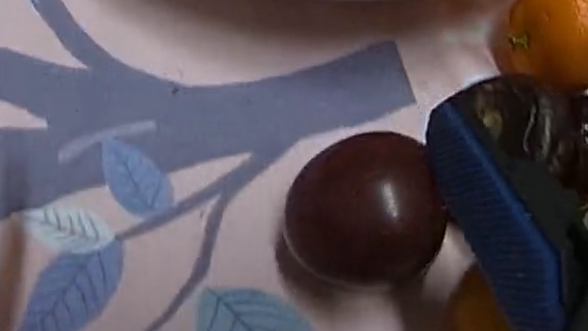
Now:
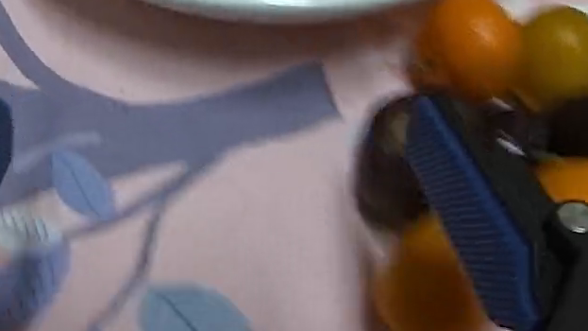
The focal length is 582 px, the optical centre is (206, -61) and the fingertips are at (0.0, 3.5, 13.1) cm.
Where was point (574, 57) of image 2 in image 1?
out of view
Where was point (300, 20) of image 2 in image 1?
out of view
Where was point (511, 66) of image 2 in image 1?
out of view
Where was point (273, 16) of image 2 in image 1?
out of view
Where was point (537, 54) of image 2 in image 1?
out of view
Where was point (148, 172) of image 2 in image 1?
[208, 163]
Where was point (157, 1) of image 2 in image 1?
out of view
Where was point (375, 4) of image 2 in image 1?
out of view
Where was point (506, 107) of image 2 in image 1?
out of view
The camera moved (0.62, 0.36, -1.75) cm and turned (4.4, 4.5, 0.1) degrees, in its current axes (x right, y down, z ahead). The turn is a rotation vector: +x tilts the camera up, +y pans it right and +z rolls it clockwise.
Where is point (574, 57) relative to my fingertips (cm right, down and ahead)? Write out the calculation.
Same point in image 1: out of view, so can't triangulate
Estimated depth: about 15.6 cm
Right of the camera: about 11.7 cm
Down from the camera: about 3.7 cm
Offset = (right, down, depth) - fingertips = (11.7, 3.7, 15.6) - (0.0, 3.5, 13.1) = (11.7, 0.2, 2.5) cm
Between the fingers? no
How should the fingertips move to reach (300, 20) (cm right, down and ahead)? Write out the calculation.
Same point in image 1: out of view, so can't triangulate
Estimated depth: about 18.1 cm
Right of the camera = (x - centre x) * depth / focal length = (300 - 206) * 18.1 / 582 = 2.9 cm
Down from the camera = (y - centre y) * depth / focal length = (20 - (-61)) * 18.1 / 582 = 2.5 cm
Offset = (right, down, depth) - fingertips = (2.9, 2.5, 18.1) - (0.0, 3.5, 13.1) = (2.9, -1.0, 5.0) cm
Between the fingers? no
